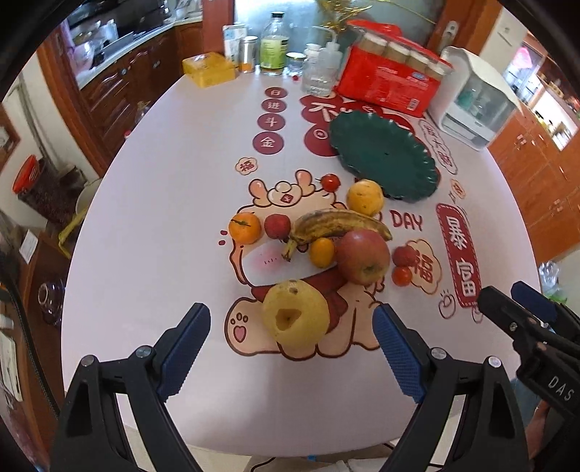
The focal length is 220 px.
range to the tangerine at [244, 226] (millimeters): 257
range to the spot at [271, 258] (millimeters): 280
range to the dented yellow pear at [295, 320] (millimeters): 203
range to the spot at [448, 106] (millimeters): 419
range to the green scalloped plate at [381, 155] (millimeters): 382
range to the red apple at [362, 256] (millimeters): 239
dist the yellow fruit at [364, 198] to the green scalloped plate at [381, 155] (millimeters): 169
